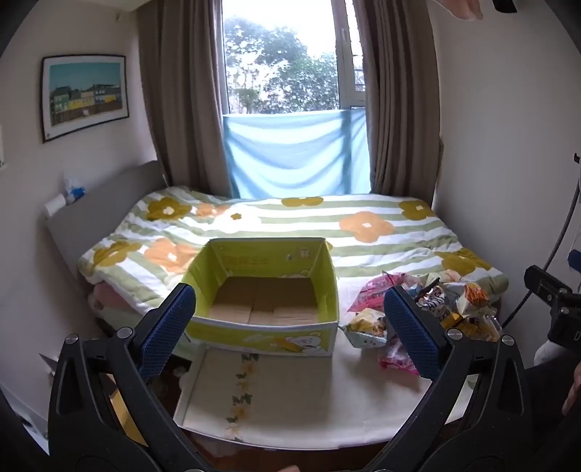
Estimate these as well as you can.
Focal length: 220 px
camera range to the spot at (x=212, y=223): 1.25 m
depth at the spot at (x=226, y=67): 1.35 m
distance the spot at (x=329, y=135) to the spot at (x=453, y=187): 0.90 m
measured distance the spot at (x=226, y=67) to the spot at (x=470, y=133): 1.68 m
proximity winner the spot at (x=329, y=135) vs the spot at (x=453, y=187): the spot at (x=453, y=187)
